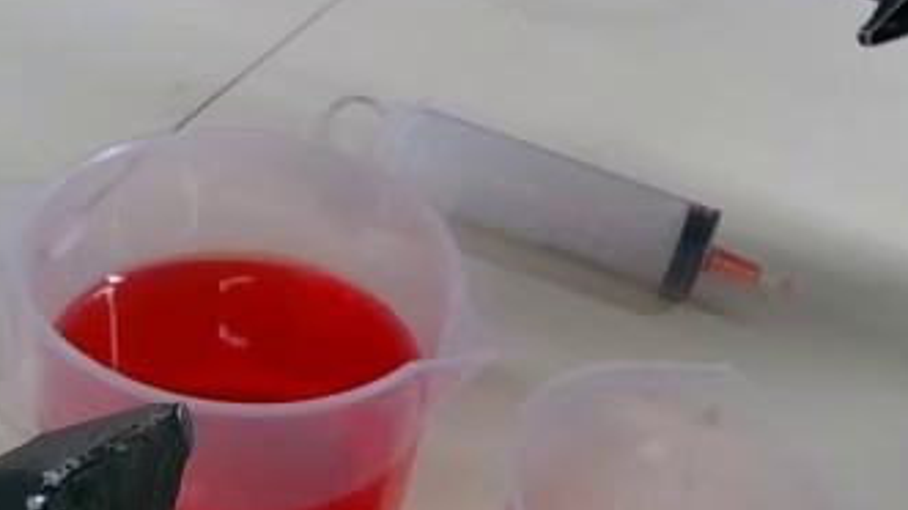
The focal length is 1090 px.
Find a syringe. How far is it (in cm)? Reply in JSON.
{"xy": [550, 204], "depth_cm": 40.5}
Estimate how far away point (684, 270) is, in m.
0.393
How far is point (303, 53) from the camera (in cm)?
49.0
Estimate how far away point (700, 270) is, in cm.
40.2
